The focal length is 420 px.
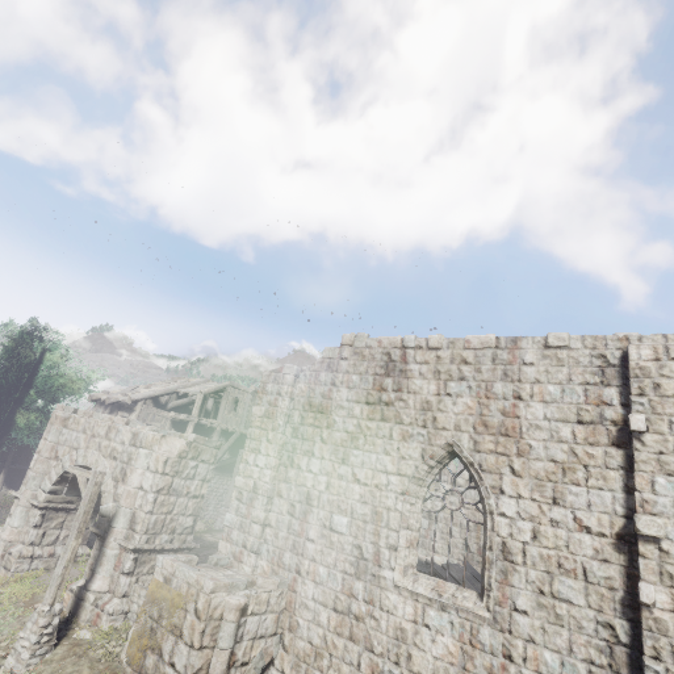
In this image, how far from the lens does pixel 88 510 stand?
12058 mm

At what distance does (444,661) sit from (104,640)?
9.54 meters

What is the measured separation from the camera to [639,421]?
325 inches

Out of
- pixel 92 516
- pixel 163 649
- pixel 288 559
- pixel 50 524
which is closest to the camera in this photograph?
pixel 163 649

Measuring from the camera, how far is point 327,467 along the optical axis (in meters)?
11.6

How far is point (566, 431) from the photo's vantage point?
29.8 feet

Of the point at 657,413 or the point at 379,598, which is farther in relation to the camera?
the point at 379,598

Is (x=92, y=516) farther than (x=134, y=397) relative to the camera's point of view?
No

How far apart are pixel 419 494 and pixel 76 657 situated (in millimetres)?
10107

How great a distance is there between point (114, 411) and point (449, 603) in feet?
81.9

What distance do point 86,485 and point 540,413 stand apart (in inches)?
504

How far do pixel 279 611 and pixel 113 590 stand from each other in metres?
6.13

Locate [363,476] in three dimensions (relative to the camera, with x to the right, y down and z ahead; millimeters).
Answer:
(647, 3634, 11014)

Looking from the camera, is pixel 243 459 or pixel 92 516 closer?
pixel 243 459

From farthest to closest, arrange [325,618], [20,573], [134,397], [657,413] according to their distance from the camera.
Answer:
1. [134,397]
2. [20,573]
3. [325,618]
4. [657,413]

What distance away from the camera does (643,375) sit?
8617 millimetres

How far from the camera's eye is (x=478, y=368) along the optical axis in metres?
10.5

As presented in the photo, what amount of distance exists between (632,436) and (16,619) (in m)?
17.2

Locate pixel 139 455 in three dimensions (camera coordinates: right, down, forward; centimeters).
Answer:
(-688, 414, 1432)

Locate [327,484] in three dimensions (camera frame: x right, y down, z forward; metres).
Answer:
(-0.28, 3.99, 11.40)

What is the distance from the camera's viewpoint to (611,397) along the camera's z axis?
8.93 m

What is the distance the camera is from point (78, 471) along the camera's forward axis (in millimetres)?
12715

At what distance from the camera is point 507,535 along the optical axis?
8.94 m
